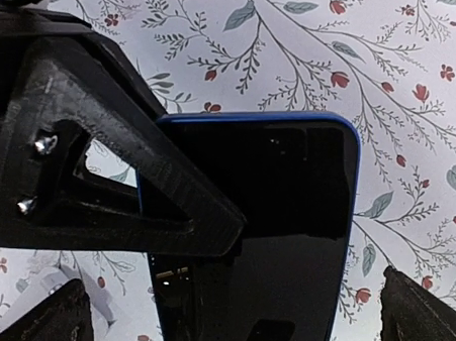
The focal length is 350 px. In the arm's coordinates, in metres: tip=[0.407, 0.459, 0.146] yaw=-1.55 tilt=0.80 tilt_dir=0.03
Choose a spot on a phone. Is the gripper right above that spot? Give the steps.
Phone: pixel (254, 307)
Spot straight below the gripper: (236, 292)
Gap right in the image ≈ 0.007 m
Gap up in the image ≈ -0.006 m
Image right, in the arm's axes = (cos(yaw), sin(yaw)) = (cos(-1.55), sin(-1.55)) = (0.021, -1.000)
Image up, in the arm's axes = (-sin(yaw), cos(yaw)) = (1.000, 0.021)
Move = gap right * image right + gap up * image up = 0.007 * (0.021, -1.000) + (-0.006) * (1.000, 0.021) = (-0.006, -0.007) m
New position = tip + move = (0.407, 0.459) + (-0.006, -0.007) = (0.401, 0.452) m
Distance to move = sqrt((-0.006)^2 + (-0.007)^2) = 0.009 m
Lined up (within 0.02 m)? 0.009 < 0.02, so yes
